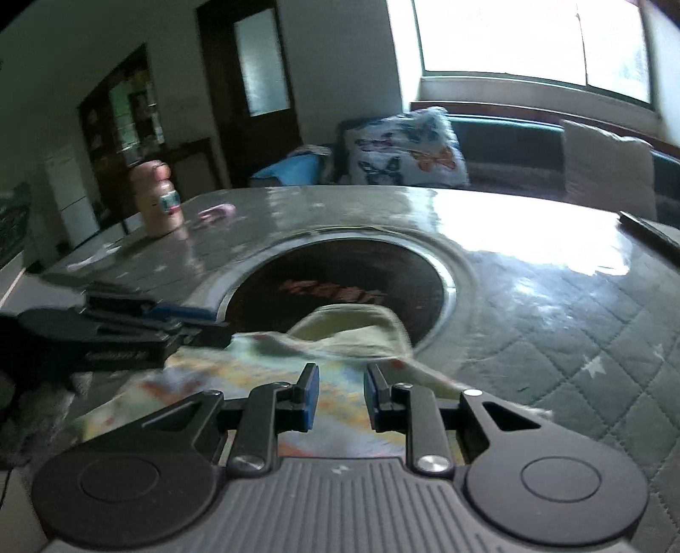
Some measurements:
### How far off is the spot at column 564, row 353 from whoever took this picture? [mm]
198 mm

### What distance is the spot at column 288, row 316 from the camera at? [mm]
297 mm

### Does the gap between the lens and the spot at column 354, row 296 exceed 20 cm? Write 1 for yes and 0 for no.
1

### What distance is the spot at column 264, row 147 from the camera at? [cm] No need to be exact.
249 cm

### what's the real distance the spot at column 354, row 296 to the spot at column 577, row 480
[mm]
272 mm

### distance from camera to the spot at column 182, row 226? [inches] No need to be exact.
23 in

